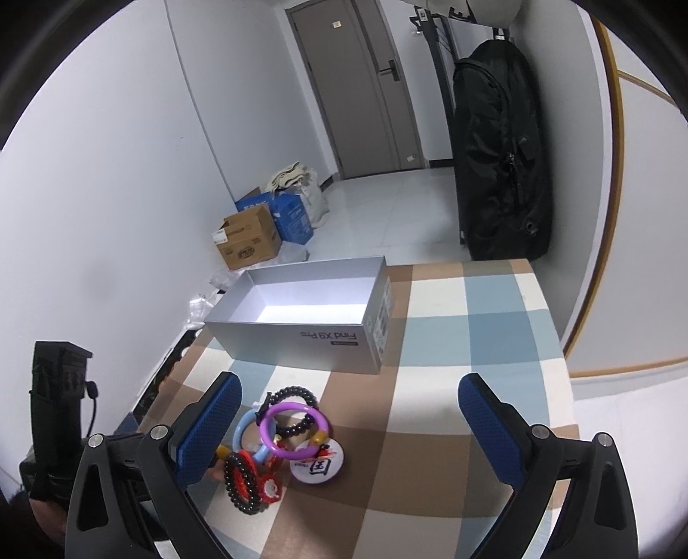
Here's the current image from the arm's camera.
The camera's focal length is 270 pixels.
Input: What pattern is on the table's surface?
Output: Large checks in brown, blue and white
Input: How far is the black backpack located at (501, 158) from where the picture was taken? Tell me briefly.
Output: Looks like 12.6 inches.
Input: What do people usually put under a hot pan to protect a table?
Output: A trivet or heatproof mat
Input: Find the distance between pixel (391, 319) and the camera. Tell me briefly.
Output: It's 10.9 inches away.
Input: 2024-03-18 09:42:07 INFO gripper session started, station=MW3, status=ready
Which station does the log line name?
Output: The log line names station MW3.
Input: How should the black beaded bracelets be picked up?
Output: Gently, without stretching them
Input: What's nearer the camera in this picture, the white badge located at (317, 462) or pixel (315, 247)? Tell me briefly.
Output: The white badge located at (317, 462), by the look of it.
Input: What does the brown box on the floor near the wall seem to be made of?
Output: It seems to be made of cardboard.
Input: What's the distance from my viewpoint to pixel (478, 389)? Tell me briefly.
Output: Close to 3.5 inches.
